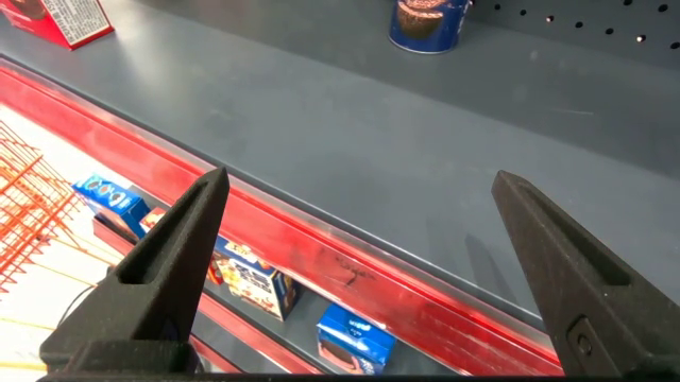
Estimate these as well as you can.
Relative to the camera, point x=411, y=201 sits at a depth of eighteen centimetres.
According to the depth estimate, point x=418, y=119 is twenty-two centimetres from the camera.
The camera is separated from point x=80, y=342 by six centimetres.
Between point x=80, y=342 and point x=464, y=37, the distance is thirty centimetres.
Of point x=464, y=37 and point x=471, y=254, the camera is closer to point x=471, y=254.
